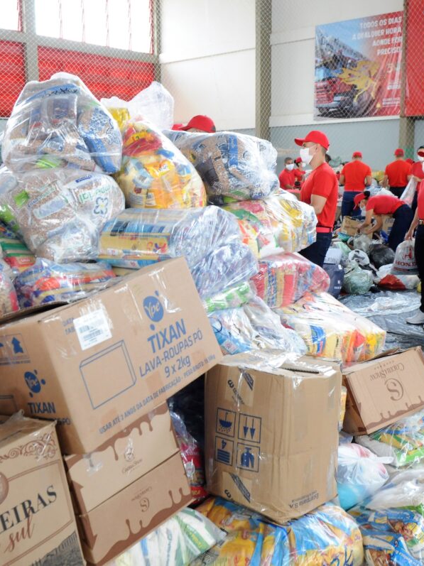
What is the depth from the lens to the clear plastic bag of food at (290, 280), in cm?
238.3
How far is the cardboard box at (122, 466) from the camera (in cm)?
135.1
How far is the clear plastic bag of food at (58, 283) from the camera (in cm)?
174.2
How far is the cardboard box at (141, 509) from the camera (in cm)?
135.7
